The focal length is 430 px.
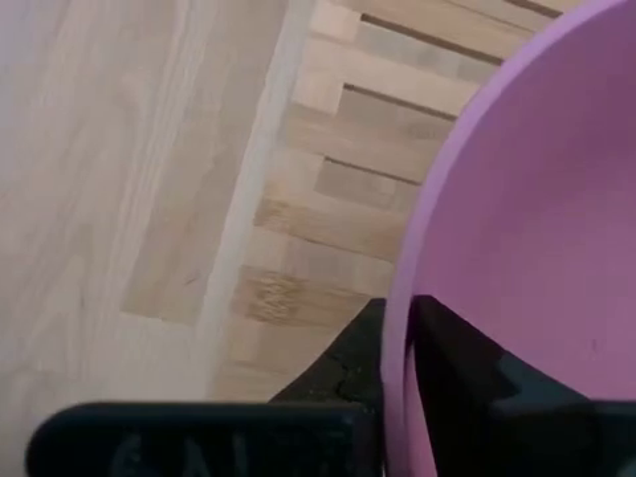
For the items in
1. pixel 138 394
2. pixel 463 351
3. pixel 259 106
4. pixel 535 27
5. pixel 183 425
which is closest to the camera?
pixel 183 425

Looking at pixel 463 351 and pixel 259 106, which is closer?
pixel 463 351

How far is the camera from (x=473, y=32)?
31.8 centimetres

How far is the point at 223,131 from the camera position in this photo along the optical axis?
0.293m

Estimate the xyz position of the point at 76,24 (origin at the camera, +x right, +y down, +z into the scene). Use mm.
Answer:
(-158, -141, 294)

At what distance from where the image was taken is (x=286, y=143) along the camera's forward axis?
29.6 cm

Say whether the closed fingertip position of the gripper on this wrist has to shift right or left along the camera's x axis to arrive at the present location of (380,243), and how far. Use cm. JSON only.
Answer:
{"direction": "right", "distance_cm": 2.4}

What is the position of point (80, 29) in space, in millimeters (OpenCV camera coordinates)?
(-156, -137, 293)

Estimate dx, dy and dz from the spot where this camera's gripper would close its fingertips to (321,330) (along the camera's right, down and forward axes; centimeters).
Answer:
(-1.7, 4.2, 17.5)

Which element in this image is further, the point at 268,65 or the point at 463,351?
the point at 268,65

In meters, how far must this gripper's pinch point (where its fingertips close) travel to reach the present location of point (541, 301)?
0.060

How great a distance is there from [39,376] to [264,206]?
16.9cm

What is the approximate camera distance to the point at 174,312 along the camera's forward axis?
0.278 meters

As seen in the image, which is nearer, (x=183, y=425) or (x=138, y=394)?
(x=183, y=425)

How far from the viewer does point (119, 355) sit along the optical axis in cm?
27.2

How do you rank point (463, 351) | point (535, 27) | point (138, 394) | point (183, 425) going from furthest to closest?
point (535, 27), point (138, 394), point (463, 351), point (183, 425)

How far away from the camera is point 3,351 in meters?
0.268

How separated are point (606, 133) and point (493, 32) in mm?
230

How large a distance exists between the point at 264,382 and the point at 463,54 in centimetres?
27.5

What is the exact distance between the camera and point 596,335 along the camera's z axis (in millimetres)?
137

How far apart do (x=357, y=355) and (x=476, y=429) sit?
0.022 m

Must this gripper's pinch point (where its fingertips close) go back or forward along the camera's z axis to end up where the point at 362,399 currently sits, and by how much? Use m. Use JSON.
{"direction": "back", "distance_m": 0.050}

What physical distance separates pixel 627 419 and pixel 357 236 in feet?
0.856

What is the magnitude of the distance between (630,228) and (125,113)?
289 mm

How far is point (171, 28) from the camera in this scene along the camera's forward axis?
299 mm

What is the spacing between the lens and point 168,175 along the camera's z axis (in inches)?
11.31

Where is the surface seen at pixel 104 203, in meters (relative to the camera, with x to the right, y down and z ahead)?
(-0.135, -0.022, 0.282)
